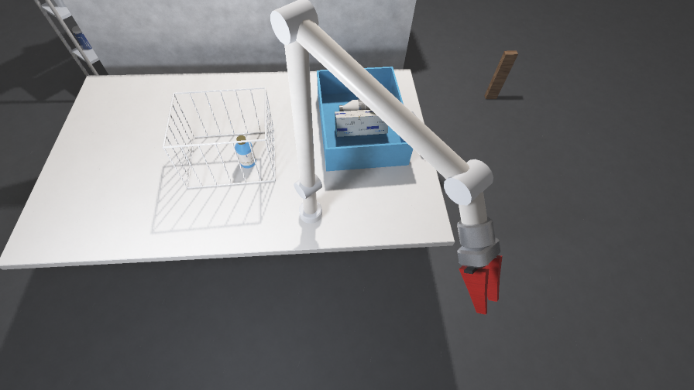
Question: Length of the straight line joining the box located at 359,123 and the bottle located at 245,152? Roughly is fine.
Answer: About 0.4 m.

Question: Give me the depth of the bottle located at 245,152. Roughly is fine.
Answer: About 1.2 m.

Question: Can you tell how far pixel 435,123 is from the camera? Roughly is fine.
Answer: About 2.3 m.

Question: Along the viewing direction, how far away is the box located at 359,123? Roughly is fine.
Answer: About 1.3 m.

Question: Quick one: pixel 310,32 or pixel 242,148, which is farther out from the camera?
Answer: Pixel 242,148.

